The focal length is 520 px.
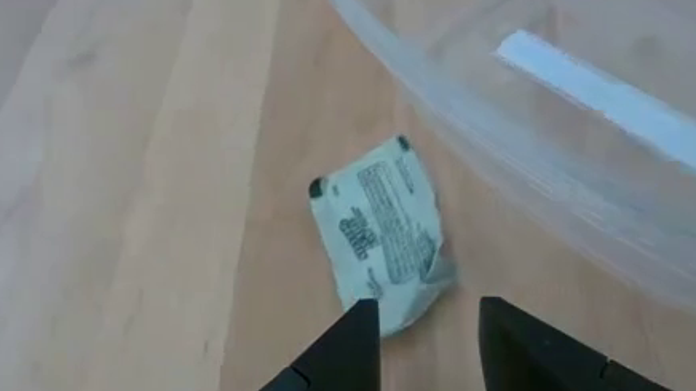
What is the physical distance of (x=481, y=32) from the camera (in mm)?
171

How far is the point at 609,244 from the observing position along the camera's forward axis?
4.67 inches

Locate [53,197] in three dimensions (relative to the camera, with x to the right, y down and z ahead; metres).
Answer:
(-0.114, 0.001, 0.206)

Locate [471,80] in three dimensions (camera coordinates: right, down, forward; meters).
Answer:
(0.039, -0.036, 0.161)

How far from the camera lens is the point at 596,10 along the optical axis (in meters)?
0.160

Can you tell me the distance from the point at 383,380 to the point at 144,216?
10.6 cm

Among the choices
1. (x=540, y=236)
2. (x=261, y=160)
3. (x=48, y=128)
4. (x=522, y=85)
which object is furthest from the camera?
(x=48, y=128)

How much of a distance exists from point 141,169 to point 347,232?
0.093 m

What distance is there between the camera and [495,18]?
0.173 m

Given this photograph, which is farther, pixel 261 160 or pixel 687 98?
pixel 261 160

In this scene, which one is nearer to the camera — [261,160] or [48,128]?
[261,160]

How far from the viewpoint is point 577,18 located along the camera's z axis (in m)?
0.160

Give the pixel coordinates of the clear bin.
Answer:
(613, 171)

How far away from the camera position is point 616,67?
14.4 cm

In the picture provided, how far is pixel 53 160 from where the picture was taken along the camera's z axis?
0.219 m

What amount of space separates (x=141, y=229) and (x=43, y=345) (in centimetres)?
4.6

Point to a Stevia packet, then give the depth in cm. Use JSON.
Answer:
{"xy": [382, 232], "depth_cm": 14.3}

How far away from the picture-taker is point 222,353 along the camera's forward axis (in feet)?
0.461

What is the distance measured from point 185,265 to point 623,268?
124mm
